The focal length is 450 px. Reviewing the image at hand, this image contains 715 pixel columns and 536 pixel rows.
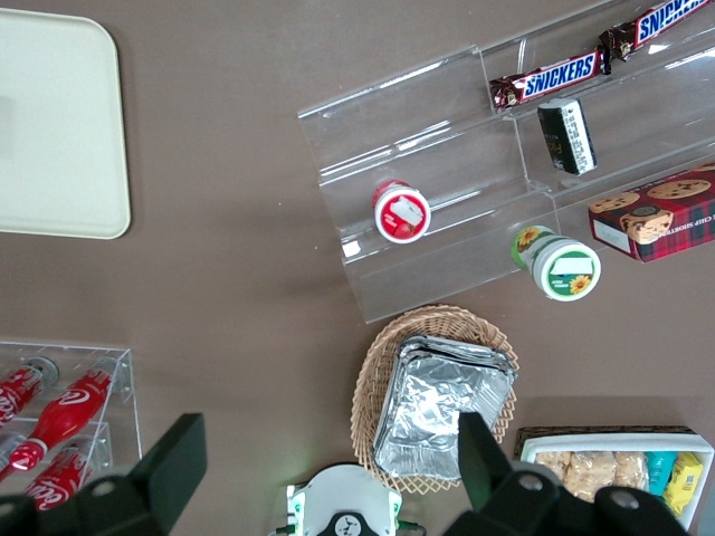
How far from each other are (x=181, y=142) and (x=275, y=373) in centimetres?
34.4

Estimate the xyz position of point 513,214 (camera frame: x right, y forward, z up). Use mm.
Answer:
(187, 558, 63)

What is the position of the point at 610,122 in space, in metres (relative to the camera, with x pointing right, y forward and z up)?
(0.308, 0.559, 0.179)

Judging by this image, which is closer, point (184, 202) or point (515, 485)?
point (515, 485)

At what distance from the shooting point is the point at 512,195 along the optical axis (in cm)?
58.7

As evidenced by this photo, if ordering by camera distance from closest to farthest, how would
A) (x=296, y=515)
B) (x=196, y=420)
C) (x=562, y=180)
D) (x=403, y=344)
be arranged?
(x=196, y=420) < (x=562, y=180) < (x=403, y=344) < (x=296, y=515)

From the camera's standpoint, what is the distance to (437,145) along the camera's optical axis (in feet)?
1.842

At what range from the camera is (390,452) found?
0.598 meters

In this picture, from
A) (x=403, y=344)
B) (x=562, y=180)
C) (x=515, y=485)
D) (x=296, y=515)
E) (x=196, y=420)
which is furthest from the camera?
(x=296, y=515)

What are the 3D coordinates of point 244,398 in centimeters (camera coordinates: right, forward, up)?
(-18.1, 66.9, -20.1)

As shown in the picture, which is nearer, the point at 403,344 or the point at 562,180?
the point at 562,180

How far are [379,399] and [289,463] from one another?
0.193m

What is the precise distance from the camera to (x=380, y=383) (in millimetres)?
641

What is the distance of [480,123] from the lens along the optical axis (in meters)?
0.555

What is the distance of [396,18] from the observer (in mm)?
519

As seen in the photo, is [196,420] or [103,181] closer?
[196,420]

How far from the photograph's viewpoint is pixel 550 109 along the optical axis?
0.434 metres

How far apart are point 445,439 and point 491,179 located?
1.160 feet

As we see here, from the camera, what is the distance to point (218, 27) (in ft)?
1.680

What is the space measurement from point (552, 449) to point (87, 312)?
2.317 ft

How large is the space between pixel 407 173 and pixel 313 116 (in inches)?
5.41

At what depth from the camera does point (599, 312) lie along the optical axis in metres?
0.644

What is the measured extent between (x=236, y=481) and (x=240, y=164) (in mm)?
500
